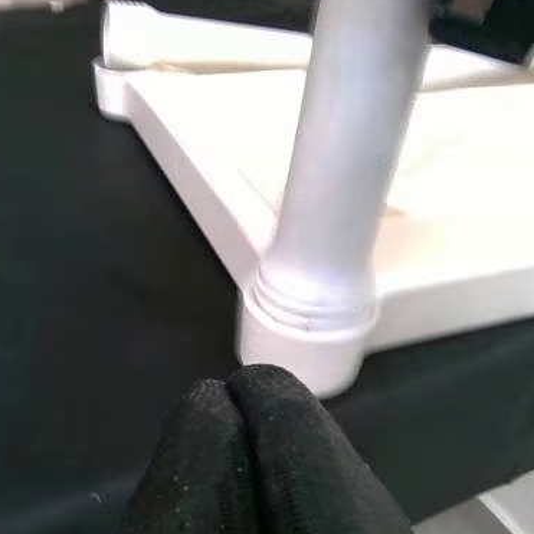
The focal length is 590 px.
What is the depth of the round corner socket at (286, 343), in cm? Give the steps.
Physical size ≈ 5.1 cm
Edge pixels: (238, 334), (361, 358)
Size in pixels = sqrt((361 - 238)^2 + (358 - 334)^2) = 125 px
Depth = focal length * physical size / size in pixels = 590 * 5.1 / 125 = 24.1 cm
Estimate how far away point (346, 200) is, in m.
0.192
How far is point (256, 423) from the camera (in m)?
0.077
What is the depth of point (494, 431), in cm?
30.6
